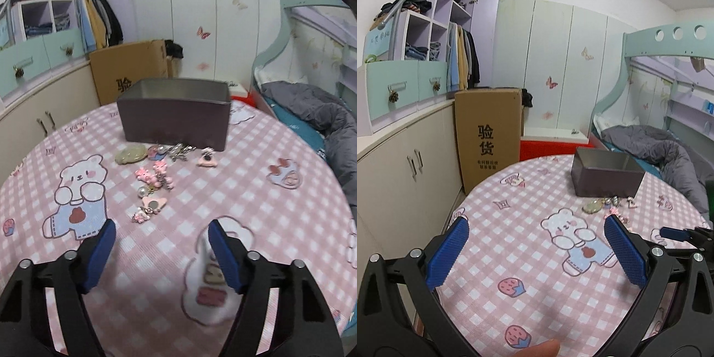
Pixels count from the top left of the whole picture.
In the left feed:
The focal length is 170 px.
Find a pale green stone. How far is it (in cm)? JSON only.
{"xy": [131, 155], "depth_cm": 21.2}
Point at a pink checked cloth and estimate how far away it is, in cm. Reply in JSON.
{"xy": [286, 209], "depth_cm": 14.4}
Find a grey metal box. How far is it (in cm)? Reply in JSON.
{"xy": [173, 121], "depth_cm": 19.7}
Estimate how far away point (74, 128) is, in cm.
29.4
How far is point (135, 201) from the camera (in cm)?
17.0
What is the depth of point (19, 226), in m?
0.153
